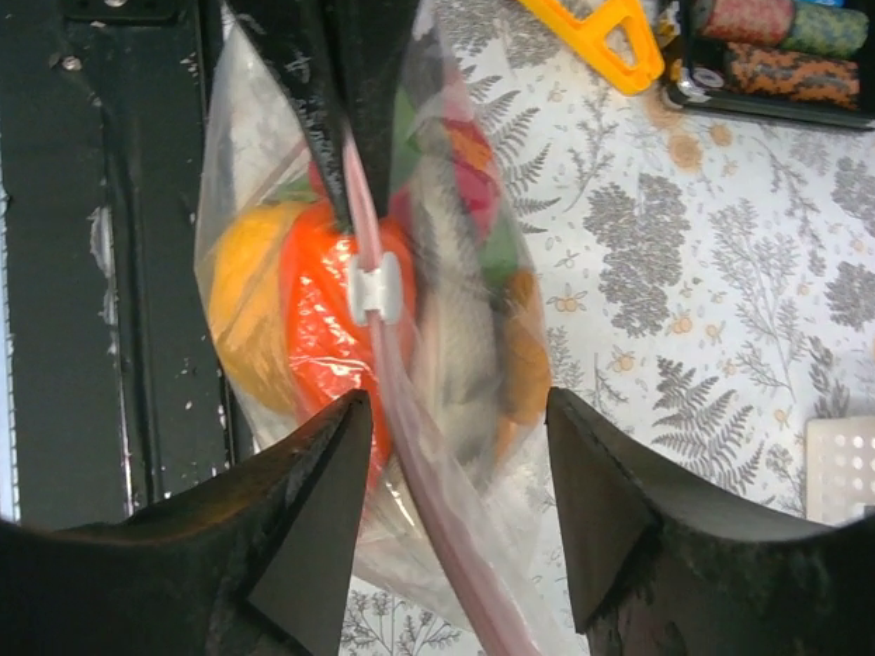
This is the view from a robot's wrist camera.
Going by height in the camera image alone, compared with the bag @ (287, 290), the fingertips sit lower.
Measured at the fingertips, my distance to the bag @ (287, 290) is 7cm.
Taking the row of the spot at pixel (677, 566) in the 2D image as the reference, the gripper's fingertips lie above it.
